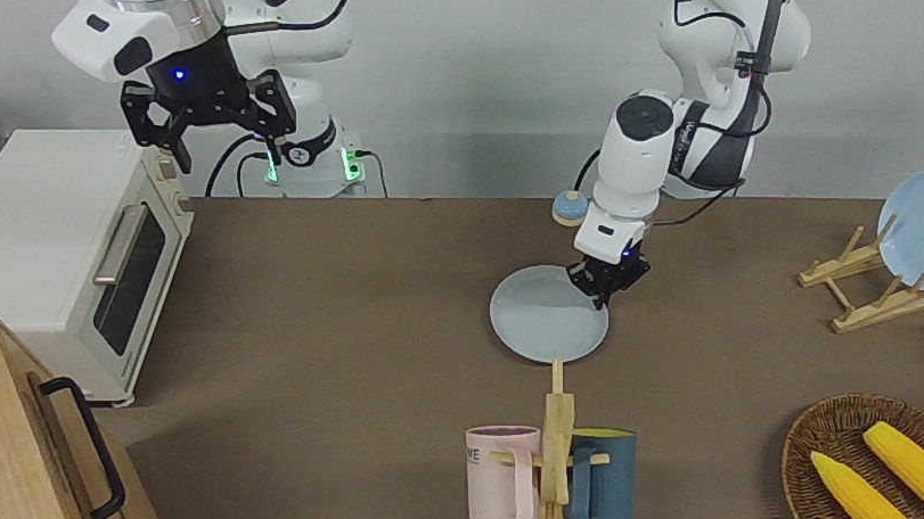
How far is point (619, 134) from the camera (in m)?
0.832
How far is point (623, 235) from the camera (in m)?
0.911
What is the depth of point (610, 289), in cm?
107.0
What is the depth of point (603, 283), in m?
1.043
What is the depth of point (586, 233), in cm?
91.6
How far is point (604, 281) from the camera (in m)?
1.040
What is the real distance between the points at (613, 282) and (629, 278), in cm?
2.9
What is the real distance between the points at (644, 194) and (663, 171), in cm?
3.7
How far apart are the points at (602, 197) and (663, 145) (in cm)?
11.2
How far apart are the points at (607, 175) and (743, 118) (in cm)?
18.4
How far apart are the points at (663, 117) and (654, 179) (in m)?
0.075
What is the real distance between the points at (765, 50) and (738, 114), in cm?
7.9
